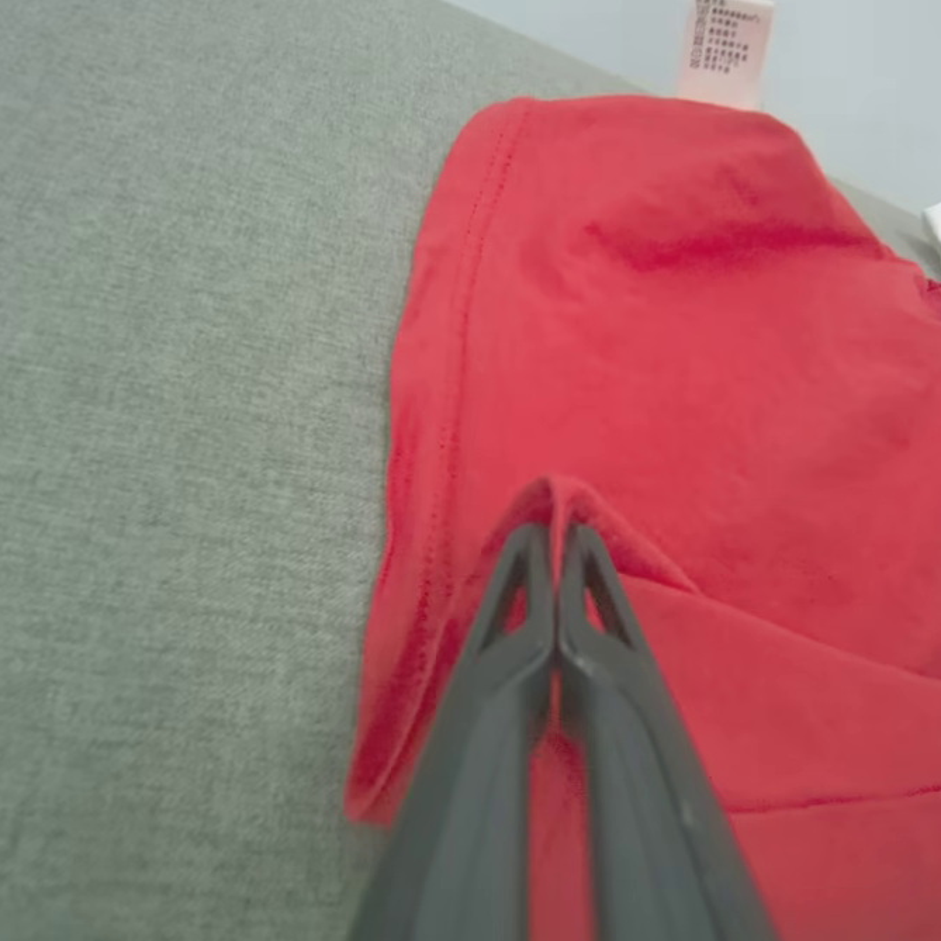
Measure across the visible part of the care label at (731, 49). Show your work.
True size ≈ 2.5 cm
Edges: (684, 41), (766, 55)
Size in the image = √((766 − 684)² + (55 − 41)²) = 83 px
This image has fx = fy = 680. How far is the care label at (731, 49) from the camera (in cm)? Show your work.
Distance = focal length × true size / size in the image = 680 × 2.5 / 83 = 20.5 cm
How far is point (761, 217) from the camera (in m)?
0.215
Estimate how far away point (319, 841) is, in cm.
11.1
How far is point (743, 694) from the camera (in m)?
0.147
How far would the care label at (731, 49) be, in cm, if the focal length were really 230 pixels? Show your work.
Distance = focal length × true size / size in the image = 230 × 2.5 / 83 = 6.9 cm
